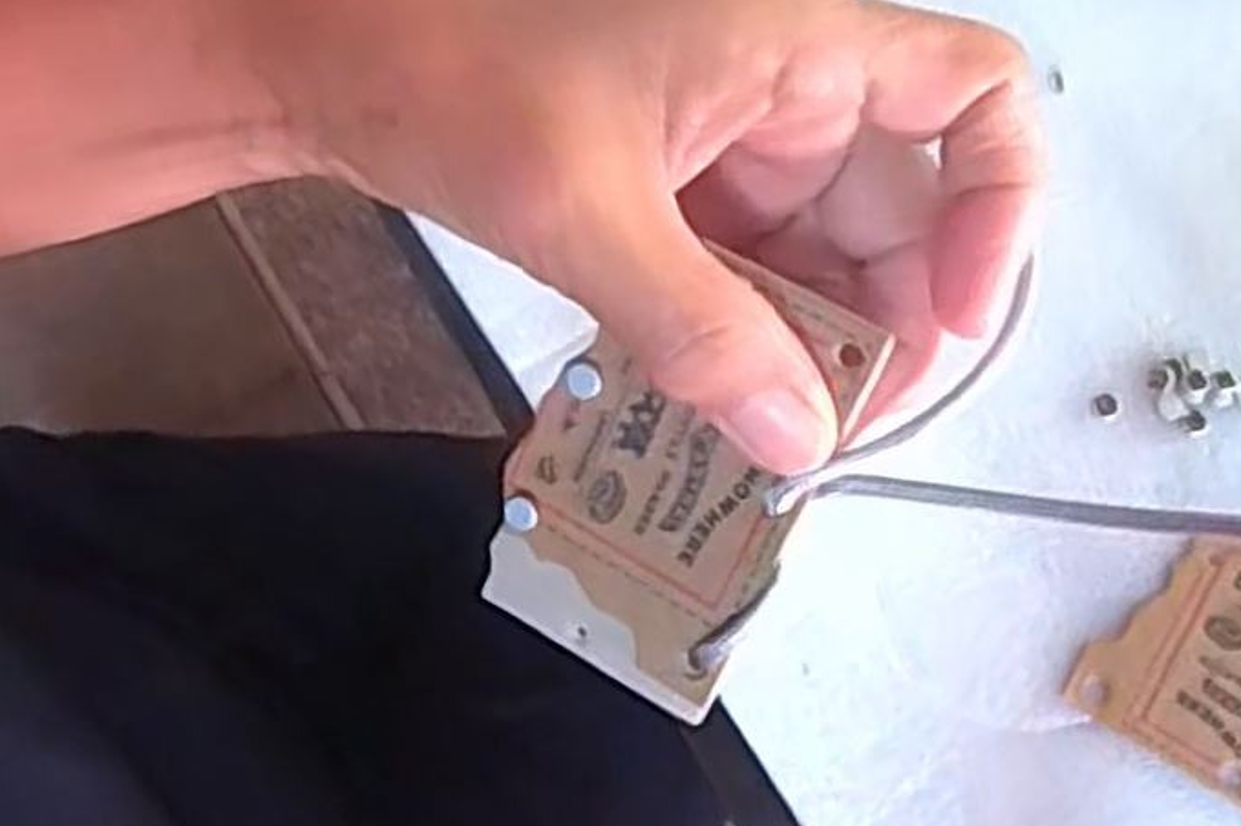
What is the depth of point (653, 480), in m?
0.237
